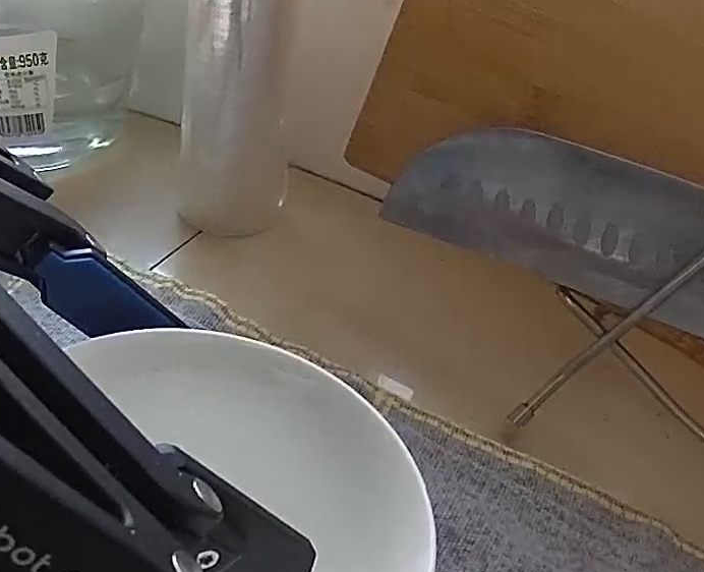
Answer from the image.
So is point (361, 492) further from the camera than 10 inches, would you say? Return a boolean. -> false
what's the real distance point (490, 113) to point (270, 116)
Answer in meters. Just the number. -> 0.092
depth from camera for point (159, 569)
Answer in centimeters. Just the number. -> 8.6
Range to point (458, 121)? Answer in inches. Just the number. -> 10.3
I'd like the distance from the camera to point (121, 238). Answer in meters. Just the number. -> 0.310
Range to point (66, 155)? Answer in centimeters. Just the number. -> 34.2
